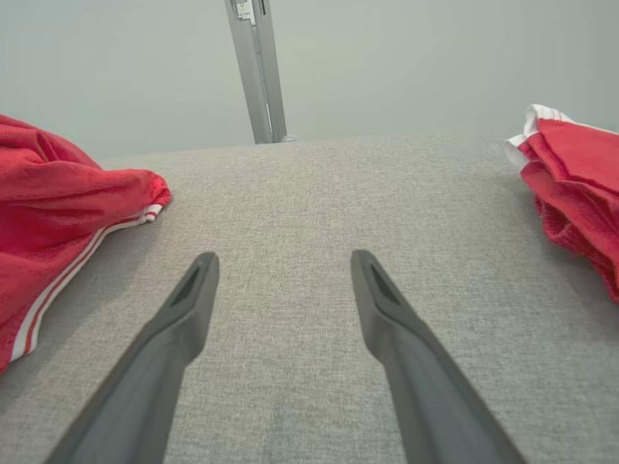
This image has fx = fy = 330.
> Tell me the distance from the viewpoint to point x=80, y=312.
7.9 inches
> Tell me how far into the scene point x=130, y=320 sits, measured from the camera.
7.6 inches
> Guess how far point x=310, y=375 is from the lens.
6.4 inches
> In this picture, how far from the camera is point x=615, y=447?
5.4 inches
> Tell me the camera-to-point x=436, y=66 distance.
22.7 inches
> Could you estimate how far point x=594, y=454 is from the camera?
5.3 inches
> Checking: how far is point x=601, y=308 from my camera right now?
7.2 inches
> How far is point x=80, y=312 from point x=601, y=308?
11.8 inches
